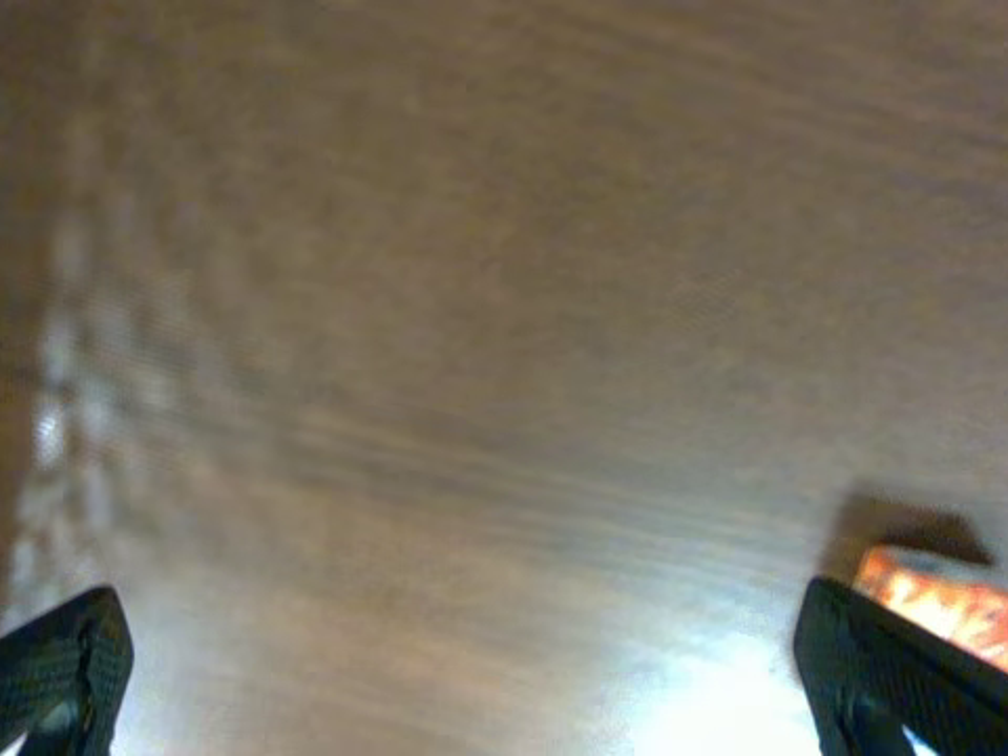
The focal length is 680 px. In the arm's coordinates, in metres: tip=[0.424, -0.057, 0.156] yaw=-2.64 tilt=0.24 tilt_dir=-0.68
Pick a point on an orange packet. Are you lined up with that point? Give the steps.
Orange packet: at (985, 620)
Going straight down, the gripper lands at: (507, 370)
Gap right in the image ≈ 0.167 m
Gap up in the image ≈ -0.077 m
Image right, in the arm's axes = (cos(yaw), sin(yaw)) = (cos(-2.64), sin(-2.64)) = (-0.877, -0.481)
Image up, in the arm's axes = (-sin(yaw), cos(yaw)) = (0.481, -0.877)
Move = gap right · image right + gap up · image up = 0.167 · (-0.877, -0.481) + (-0.077) · (0.481, -0.877) = (-0.183, -0.013) m
Target = tip + move = (0.424, -0.057) + (-0.183, -0.013) = (0.241, -0.070) m
Length of the move = √((-0.183)² + (-0.013)²) = 0.183 m
Lined up (within 0.02 m)? 0.183 ≥ 0.02, so no
